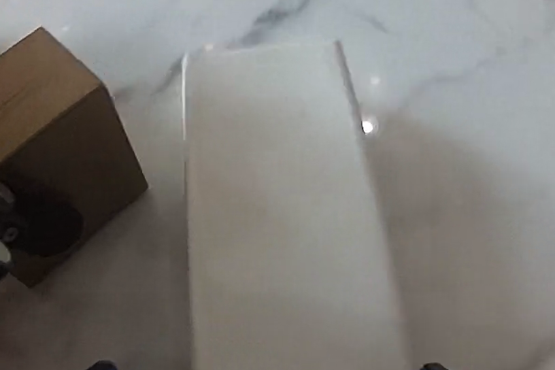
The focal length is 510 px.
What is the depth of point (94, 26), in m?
0.22
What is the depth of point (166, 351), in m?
0.16
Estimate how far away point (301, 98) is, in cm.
16.5
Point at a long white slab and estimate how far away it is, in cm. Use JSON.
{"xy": [286, 226], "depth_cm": 13.8}
